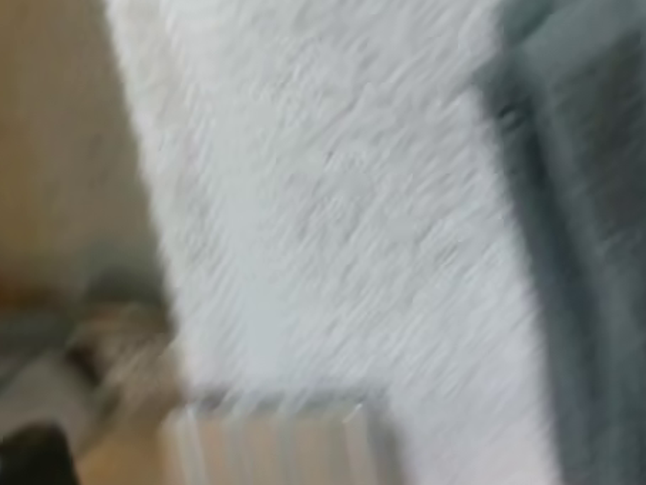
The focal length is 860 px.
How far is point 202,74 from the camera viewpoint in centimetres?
22.6

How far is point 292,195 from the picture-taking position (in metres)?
0.224

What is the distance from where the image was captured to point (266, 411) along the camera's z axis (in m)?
0.244

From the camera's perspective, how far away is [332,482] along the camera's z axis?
23.8 centimetres

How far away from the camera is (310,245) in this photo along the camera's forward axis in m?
0.225

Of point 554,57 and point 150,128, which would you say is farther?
point 150,128

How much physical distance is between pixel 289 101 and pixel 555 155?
72 millimetres

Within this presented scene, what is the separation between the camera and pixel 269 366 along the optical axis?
0.240 meters

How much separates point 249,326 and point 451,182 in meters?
0.072

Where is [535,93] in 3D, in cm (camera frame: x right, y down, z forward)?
(4.3, -3.0, 17.4)

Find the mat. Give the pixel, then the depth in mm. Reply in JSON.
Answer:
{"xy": [325, 185], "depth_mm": 219}

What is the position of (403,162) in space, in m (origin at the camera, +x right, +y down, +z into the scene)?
(0.019, -0.019, 0.209)

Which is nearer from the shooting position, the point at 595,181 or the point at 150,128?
the point at 595,181

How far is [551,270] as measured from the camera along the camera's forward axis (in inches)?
7.24

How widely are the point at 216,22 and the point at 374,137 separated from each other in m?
0.050

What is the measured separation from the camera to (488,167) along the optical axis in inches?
7.90

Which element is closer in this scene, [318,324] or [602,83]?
[602,83]

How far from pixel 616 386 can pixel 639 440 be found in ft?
0.041
